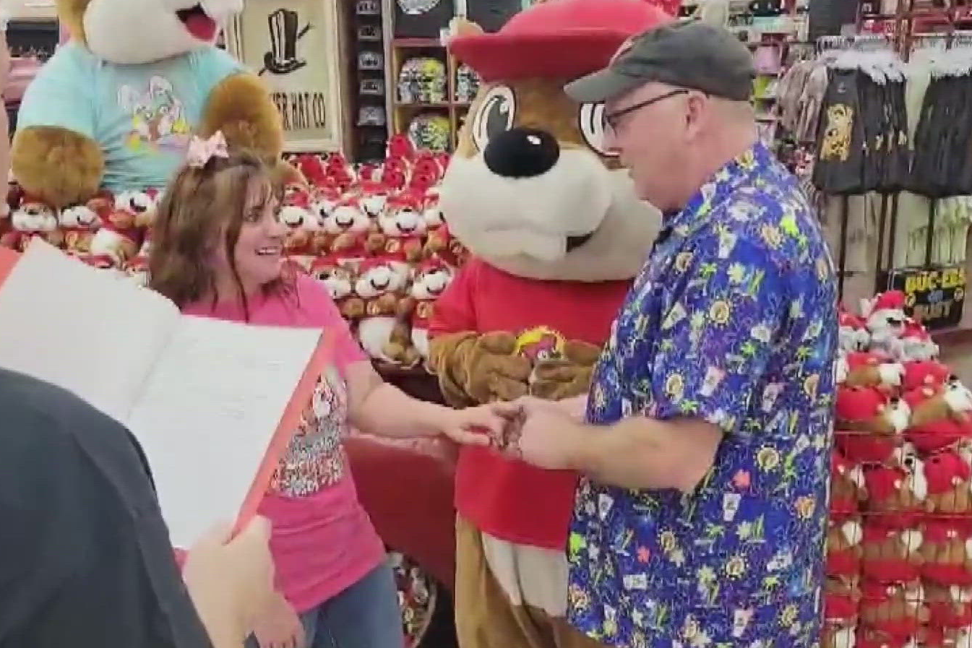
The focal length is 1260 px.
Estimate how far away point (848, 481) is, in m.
2.869
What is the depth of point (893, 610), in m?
2.943
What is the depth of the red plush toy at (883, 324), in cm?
308.8
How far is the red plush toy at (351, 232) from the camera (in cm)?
286.7
